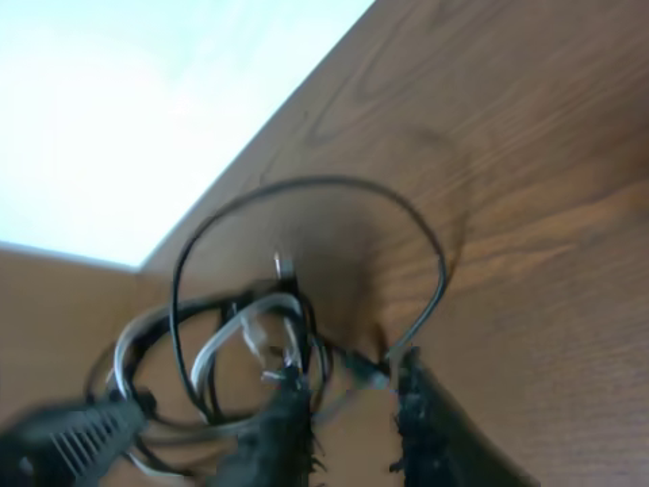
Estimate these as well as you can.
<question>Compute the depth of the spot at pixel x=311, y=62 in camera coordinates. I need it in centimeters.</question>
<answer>55 cm</answer>
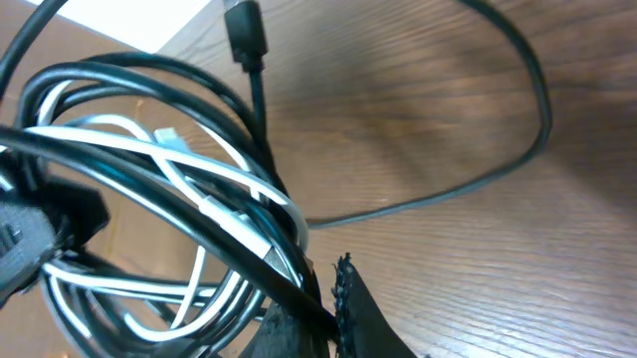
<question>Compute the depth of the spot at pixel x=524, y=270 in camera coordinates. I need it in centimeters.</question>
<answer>18 cm</answer>
